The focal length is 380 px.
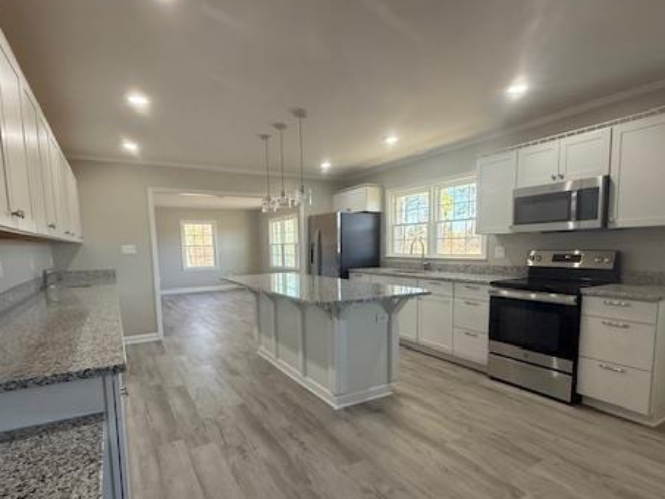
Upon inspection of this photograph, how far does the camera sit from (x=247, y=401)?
3005mm

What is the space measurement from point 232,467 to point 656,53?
3684 millimetres

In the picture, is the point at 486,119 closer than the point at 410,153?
Yes

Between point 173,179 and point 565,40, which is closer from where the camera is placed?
point 565,40

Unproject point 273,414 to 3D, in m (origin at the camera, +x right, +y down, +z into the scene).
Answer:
(-0.44, 1.25, 2.76)

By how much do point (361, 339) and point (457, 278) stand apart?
1.46 metres

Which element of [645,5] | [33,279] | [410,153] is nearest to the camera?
[645,5]

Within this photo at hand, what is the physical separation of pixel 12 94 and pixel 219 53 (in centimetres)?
118

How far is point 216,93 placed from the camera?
10.3ft

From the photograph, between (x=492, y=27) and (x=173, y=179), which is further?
(x=173, y=179)

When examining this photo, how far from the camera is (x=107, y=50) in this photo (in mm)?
2465

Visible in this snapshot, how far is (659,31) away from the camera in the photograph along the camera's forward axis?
2.37 meters

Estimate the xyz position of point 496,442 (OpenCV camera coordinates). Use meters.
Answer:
(1.04, 1.23, 2.32)

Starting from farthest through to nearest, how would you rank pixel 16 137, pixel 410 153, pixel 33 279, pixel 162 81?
pixel 410 153 > pixel 33 279 > pixel 162 81 > pixel 16 137

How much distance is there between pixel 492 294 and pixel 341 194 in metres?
3.35

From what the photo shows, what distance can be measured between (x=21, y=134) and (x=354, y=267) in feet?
13.7

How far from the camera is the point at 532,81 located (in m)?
3.02

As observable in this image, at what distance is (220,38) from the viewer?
2.37 metres

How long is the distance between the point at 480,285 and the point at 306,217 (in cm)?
336

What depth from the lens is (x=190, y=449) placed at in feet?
7.54

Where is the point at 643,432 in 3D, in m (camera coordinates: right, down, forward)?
(2.07, 1.23, 2.46)

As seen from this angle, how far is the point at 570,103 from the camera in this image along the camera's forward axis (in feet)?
11.4

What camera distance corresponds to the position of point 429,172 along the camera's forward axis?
5.08 m
